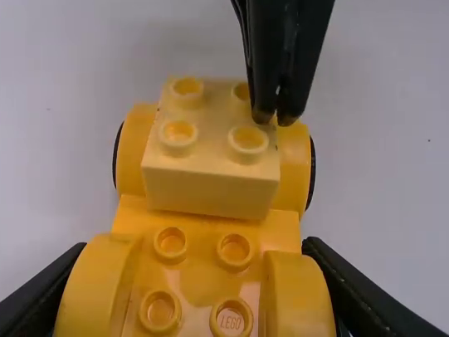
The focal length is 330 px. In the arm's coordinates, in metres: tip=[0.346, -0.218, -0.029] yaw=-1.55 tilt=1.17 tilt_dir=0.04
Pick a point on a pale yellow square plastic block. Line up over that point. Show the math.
Pale yellow square plastic block: at (207, 192)
Going straight down, the gripper lands at: (195, 258)
Error right in the image: about 0.005 m
Error up in the image: about 0.007 m
Image right, in the arm's axes = (cos(yaw), sin(yaw)) = (cos(-1.55), sin(-1.55)) = (0.021, -1.000)
Image up, in the arm's axes = (-sin(yaw), cos(yaw)) = (1.000, 0.021)
Move = error right * image right + error up * image up = 0.005 * (0.021, -1.000) + 0.007 * (1.000, 0.021) = (0.007, -0.005) m
Goal = tip + move = (0.346, -0.218) + (0.007, -0.005) = (0.353, -0.223) m
Length of the move = sqrt(0.007^2 + (-0.005)^2) = 0.009 m
Already lined up (within 0.02 m)? 0.009 < 0.02, so yes
